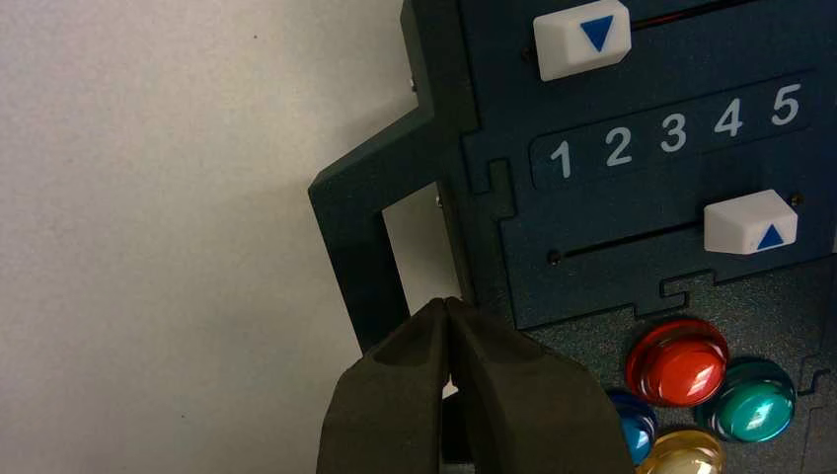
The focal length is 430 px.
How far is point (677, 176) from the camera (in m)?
0.113
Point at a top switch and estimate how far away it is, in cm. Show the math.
Position in the image: (582, 34)
Endpoints: (537, 50), (628, 26)
Size in the image = sqrt((628 - 537)^2 + (50 - 26)^2) = 94 px
Actual size: about 1.9 cm
Depth = focal length * actual size / size in the image = 430 * 1.9 / 94 = 8.7 cm
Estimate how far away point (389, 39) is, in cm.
17.9
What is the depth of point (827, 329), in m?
0.137
